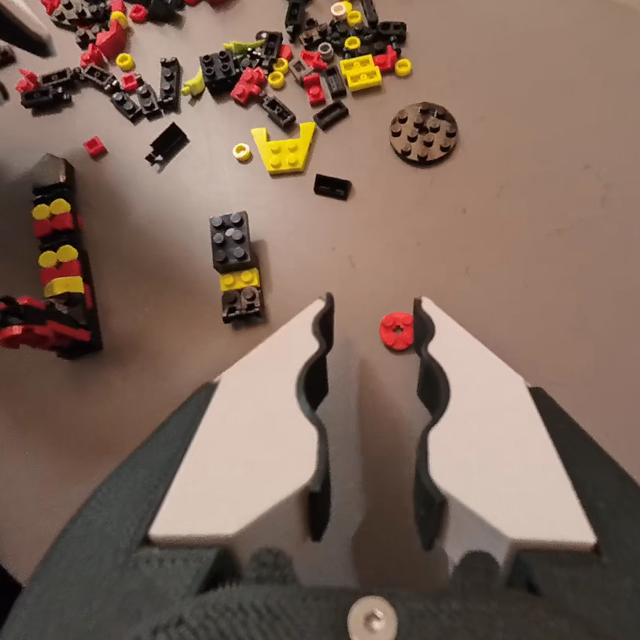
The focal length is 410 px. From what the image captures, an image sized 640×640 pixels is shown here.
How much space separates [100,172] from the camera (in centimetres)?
22.2

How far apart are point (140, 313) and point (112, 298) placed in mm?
16

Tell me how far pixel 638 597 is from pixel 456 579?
0.03 meters

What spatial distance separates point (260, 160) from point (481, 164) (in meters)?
0.10

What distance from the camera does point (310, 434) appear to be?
3.16 inches

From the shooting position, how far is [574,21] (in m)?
0.20

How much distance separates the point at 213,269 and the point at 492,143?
14.2 cm

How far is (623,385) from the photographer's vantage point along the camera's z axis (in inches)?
5.86

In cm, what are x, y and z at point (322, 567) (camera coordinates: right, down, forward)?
(0.2, 9.3, 15.3)

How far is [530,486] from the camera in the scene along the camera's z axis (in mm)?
65

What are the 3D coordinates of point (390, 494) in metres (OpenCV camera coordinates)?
(0.028, 0.068, 0.155)

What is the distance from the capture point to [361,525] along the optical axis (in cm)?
15.4

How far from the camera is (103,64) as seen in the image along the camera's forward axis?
0.790 feet

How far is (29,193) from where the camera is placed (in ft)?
0.74

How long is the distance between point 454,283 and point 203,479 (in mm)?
134

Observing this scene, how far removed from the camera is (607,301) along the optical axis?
159 millimetres

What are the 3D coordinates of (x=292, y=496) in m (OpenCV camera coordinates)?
(-0.004, 0.029, 0.069)
